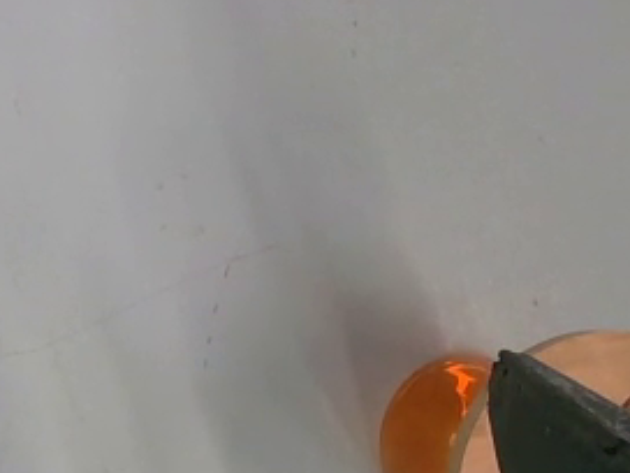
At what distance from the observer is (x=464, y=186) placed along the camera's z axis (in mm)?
476

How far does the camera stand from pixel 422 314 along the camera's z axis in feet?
1.525

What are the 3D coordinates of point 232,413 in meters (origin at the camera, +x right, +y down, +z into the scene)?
(-0.040, 0.086, 0.438)

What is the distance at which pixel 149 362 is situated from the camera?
1.411 feet

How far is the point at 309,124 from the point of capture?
459 mm

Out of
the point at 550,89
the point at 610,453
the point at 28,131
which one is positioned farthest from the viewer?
the point at 550,89

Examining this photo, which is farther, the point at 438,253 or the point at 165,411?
the point at 438,253

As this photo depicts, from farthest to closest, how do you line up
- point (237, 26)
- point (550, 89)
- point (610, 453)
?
point (550, 89) → point (237, 26) → point (610, 453)

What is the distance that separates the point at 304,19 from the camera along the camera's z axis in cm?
46.3

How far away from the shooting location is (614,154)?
498 millimetres

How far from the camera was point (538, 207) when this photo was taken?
0.485 meters

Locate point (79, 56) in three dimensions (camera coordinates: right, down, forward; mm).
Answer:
(-114, -87, 434)

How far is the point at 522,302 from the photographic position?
1.570 feet

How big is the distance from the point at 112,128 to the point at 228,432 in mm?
158

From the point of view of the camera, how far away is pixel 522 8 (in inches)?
19.38

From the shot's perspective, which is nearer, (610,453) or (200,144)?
(610,453)

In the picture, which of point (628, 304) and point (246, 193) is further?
point (628, 304)

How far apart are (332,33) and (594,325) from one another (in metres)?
0.204

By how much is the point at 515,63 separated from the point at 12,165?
263 mm

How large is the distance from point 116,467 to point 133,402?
3.2 cm

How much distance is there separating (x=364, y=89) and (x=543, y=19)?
0.350 feet

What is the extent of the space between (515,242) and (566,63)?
0.100 m

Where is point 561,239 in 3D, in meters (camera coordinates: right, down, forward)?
(0.128, 0.002, 0.487)
